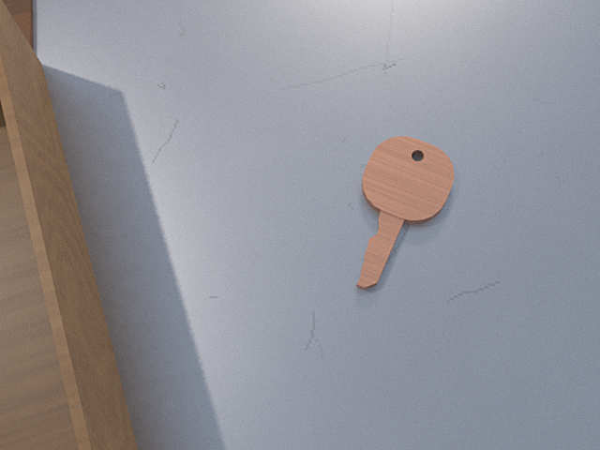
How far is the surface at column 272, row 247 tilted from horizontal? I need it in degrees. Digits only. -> 0
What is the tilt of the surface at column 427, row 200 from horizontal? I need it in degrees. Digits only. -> 0
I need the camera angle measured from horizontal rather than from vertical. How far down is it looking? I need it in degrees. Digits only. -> 70
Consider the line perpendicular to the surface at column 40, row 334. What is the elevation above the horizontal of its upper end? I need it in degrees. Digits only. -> 90
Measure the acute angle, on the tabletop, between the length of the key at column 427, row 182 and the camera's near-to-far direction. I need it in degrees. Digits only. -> 29
